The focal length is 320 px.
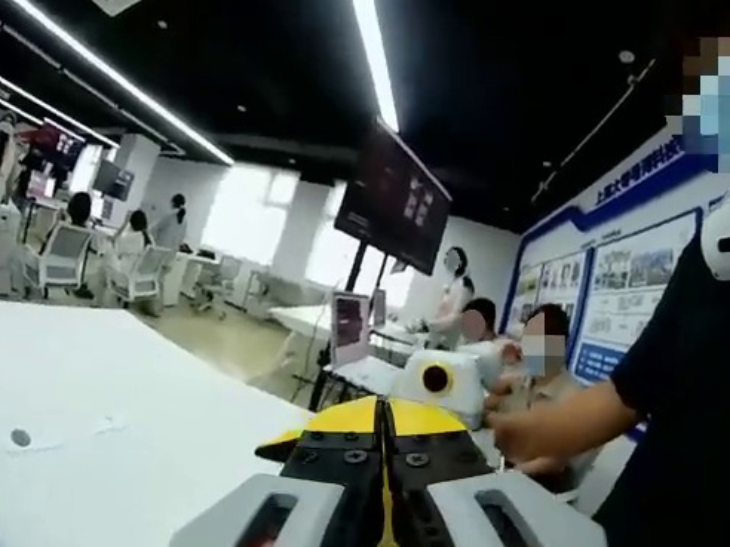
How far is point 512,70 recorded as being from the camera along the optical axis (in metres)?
1.758

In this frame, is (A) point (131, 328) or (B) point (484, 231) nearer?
(A) point (131, 328)

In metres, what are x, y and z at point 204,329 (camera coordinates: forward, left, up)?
(3.439, 1.962, -0.708)

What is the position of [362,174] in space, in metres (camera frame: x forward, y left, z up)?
(0.824, 0.008, 0.269)

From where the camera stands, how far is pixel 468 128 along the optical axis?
2.690 metres

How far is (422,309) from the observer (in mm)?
4641

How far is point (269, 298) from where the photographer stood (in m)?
4.901

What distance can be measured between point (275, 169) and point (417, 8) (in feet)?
14.058

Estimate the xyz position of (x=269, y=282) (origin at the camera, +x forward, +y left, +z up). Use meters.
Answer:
(4.950, 1.554, -0.156)

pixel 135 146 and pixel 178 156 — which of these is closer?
pixel 135 146

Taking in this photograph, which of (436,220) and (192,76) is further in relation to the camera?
(192,76)

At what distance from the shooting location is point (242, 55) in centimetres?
236.4

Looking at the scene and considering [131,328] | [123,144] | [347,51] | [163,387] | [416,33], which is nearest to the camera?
[163,387]

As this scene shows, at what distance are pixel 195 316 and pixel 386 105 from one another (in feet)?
11.510

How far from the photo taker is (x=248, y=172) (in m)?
5.288

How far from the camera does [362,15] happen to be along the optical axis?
4.332 ft

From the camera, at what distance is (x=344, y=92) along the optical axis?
107.52 inches

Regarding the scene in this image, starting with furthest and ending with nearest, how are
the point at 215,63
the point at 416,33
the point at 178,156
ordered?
the point at 178,156 > the point at 215,63 > the point at 416,33

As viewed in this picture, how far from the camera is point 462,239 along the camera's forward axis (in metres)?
4.658

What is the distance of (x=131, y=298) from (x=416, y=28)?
10.343 feet

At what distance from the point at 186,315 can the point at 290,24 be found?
140.89 inches

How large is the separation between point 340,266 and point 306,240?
0.708 meters

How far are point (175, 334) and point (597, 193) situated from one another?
4.340 meters
